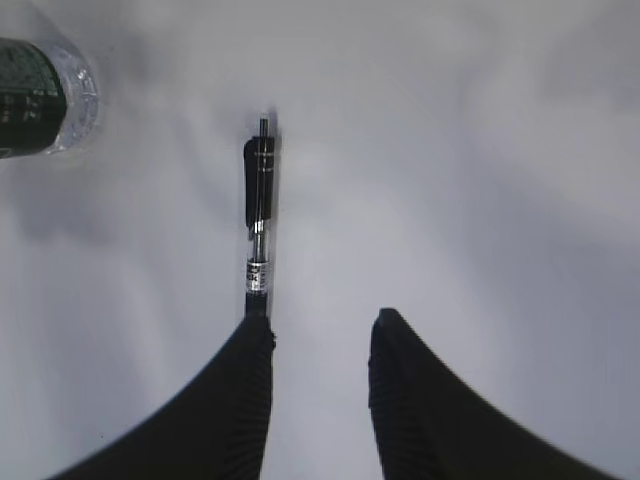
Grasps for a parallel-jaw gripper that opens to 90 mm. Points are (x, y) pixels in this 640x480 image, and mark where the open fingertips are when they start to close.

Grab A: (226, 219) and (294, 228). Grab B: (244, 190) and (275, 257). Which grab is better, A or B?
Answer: A

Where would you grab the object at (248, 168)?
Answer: [[230, 206], [293, 216]]

